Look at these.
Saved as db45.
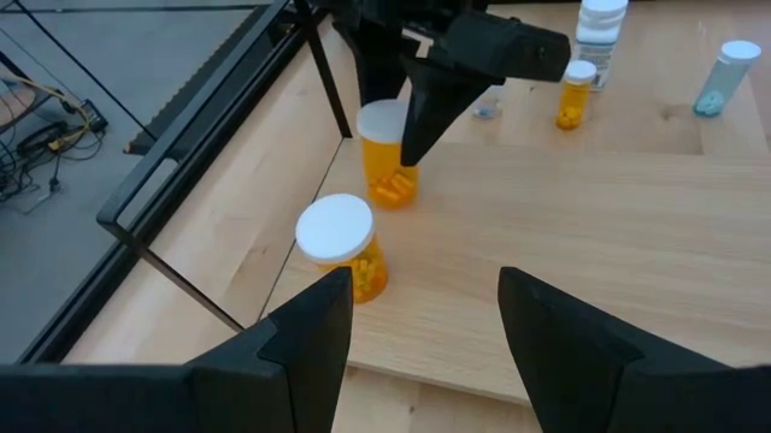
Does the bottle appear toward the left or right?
right
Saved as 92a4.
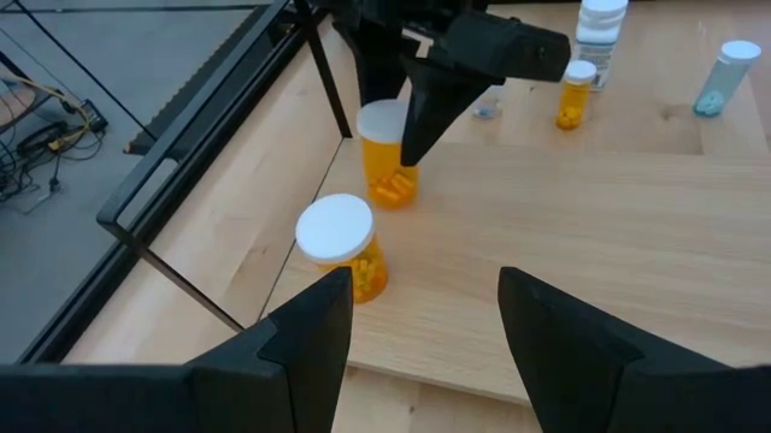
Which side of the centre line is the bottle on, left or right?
right
